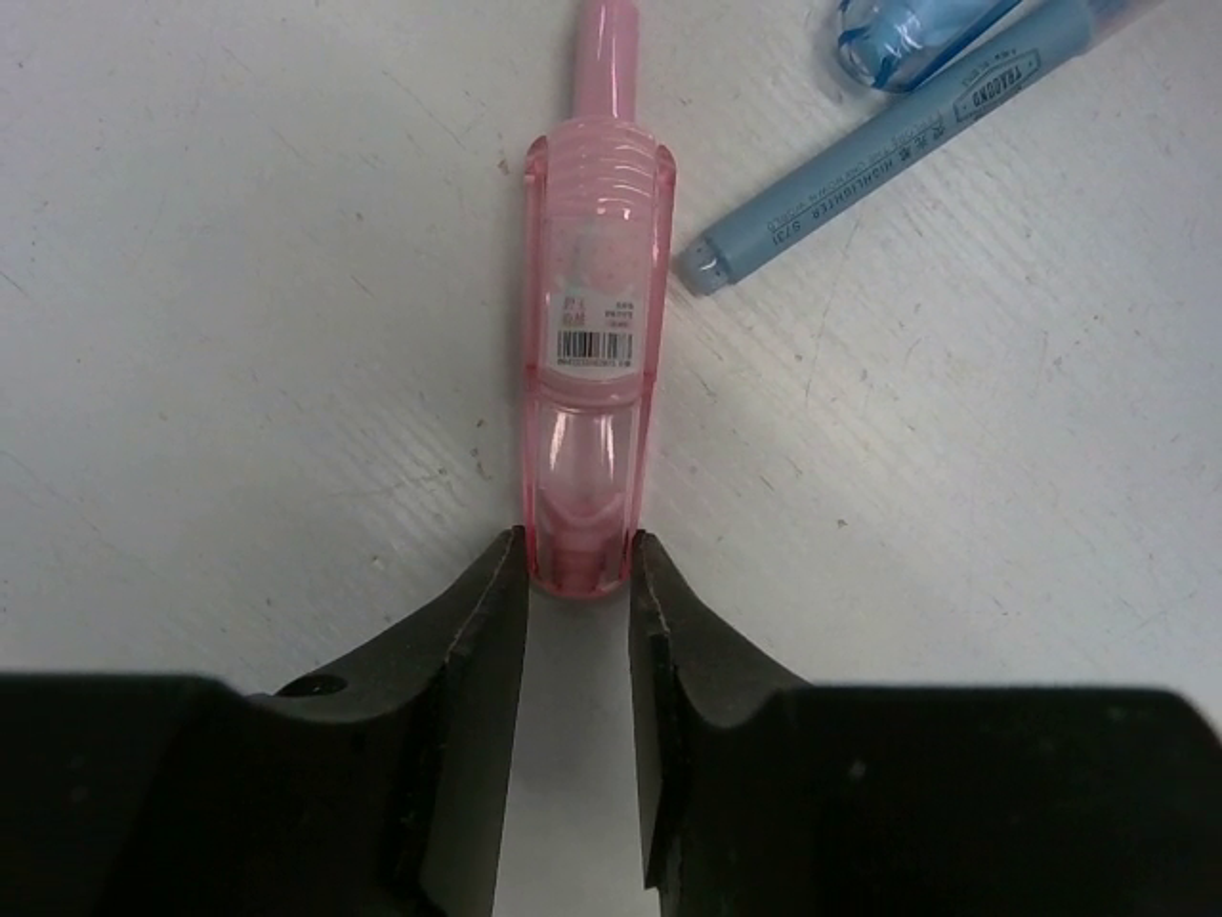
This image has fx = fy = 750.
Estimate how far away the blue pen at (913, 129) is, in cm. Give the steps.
Real span ≈ 1.1 cm
Endpoints: (895, 101), (929, 152)
Span in pixels = √((929 - 895)² + (152 - 101)²) = 61 px
Distance = focal length · real span / span in pixels = 750 · 1.1 / 61 = 13.5 cm
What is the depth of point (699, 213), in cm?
14.2
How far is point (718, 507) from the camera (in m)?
0.152
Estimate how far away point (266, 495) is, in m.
0.147
